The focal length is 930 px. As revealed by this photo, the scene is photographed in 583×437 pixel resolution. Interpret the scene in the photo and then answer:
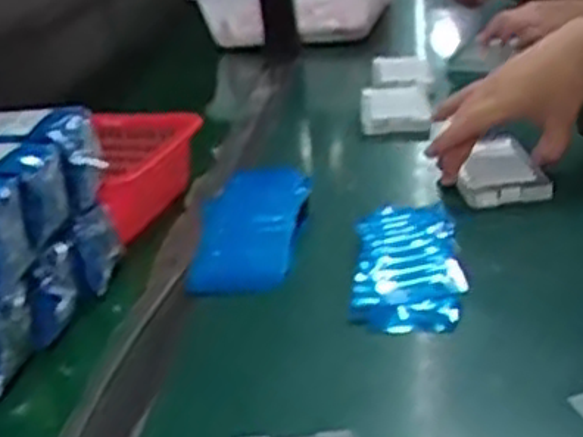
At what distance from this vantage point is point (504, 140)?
0.773m

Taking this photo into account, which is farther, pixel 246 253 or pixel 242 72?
pixel 242 72

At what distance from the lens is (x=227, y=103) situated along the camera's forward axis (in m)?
1.226

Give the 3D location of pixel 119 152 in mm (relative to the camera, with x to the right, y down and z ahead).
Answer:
(-148, -57, 815)

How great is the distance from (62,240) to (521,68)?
1.436 ft

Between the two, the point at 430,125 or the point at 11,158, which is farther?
the point at 430,125

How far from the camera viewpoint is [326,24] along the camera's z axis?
1.185 meters

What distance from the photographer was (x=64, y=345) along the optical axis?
24.75 inches

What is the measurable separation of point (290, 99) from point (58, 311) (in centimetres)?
57.5

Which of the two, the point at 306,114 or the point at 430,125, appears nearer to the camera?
the point at 430,125

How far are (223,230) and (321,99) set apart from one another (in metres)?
0.534

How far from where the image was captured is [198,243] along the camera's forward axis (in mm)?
683

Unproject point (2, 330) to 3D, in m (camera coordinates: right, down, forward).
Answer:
(-0.167, 0.065, 0.549)

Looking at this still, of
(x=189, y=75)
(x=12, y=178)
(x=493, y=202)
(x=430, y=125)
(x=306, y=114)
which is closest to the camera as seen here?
(x=12, y=178)

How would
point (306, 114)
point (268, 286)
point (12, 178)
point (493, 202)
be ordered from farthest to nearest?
point (306, 114) → point (493, 202) → point (268, 286) → point (12, 178)

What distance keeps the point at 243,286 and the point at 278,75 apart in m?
0.524

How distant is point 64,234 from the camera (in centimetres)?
62.0

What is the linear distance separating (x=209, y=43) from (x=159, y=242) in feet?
1.885

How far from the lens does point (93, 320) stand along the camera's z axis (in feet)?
2.133

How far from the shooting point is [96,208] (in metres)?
0.647

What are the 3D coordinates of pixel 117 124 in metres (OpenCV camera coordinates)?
(-0.157, -0.085, 0.848)

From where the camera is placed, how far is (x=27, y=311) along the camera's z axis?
1.885ft

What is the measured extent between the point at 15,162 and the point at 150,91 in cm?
83.1
